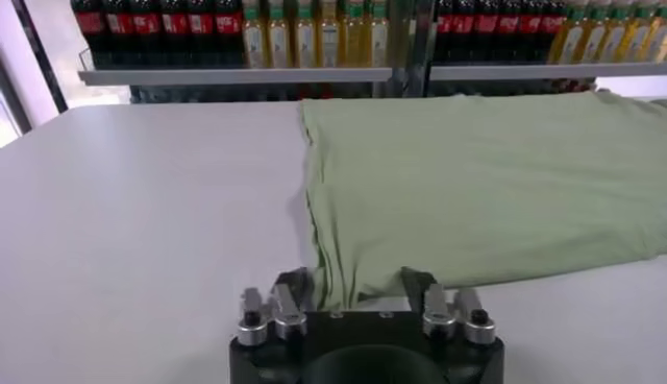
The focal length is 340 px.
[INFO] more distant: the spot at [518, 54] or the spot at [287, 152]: the spot at [518, 54]
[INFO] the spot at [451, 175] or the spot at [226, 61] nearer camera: the spot at [451, 175]
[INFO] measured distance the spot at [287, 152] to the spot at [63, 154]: 25 centimeters
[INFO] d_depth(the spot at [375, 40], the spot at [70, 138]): 59 centimeters
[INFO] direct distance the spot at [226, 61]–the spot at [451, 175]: 86 centimeters
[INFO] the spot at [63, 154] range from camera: 38 centimeters
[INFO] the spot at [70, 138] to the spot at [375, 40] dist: 83 centimeters
